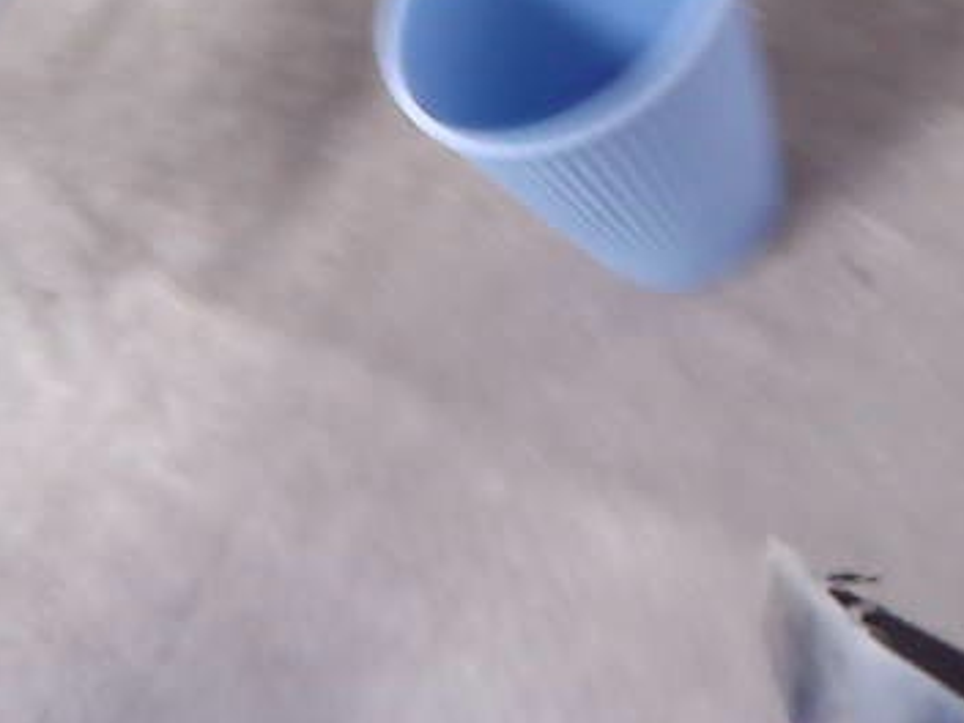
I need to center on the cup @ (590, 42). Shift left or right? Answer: Right.
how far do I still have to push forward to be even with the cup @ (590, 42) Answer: 23.6cm.
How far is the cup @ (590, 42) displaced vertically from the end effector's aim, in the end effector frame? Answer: 2.9cm up.
